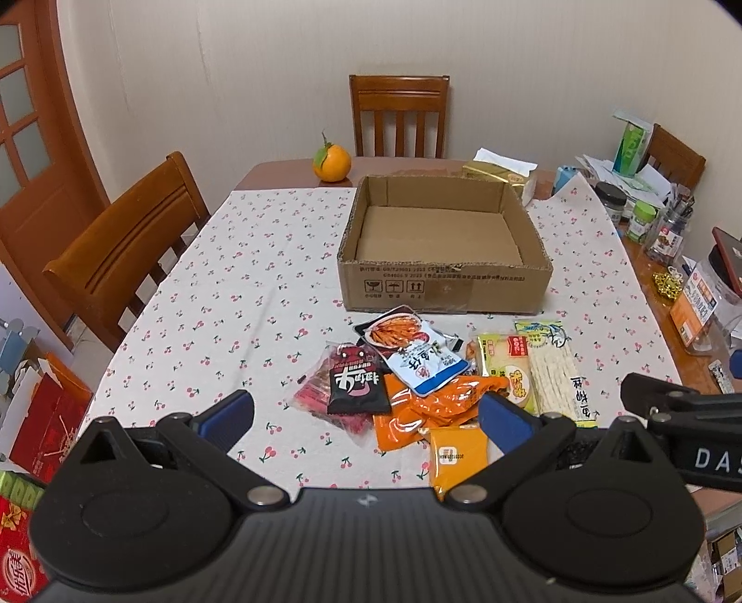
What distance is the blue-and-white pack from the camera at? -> 341 millimetres
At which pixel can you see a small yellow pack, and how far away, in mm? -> column 459, row 452, 271 millimetres
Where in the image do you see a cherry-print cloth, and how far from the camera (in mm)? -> column 232, row 288, 472 millimetres
